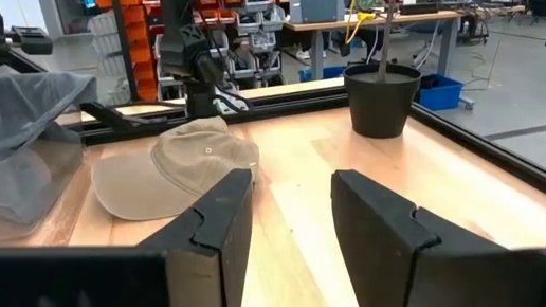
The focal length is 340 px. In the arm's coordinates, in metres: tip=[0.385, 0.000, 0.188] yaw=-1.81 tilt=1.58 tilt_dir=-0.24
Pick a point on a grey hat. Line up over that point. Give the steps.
Grey hat: pixel (14, 100)
Spot straight below the gripper: below the picture
Gap right in the picture ≈ -0.304 m
Gap up in the picture ≈ 0.286 m
Picture right, in the arm's axes = (cos(yaw), sin(yaw)) = (cos(-1.81), sin(-1.81)) = (-0.237, -0.972)
Picture up, in the arm's axes = (-sin(yaw), cos(yaw)) = (0.972, -0.237)
Move = gap right * picture right + gap up * picture up = -0.304 * (-0.237, -0.972) + 0.286 * (0.972, -0.237) = (0.350, 0.228) m
Goal = tip + move = (0.385, 0.000) + (0.350, 0.228) = (0.735, 0.228) m
Distance to move = sqrt(0.350^2 + 0.228^2) = 0.418 m
Lined up before the move (within 0.02 m)? 0.418 >= 0.02, so no
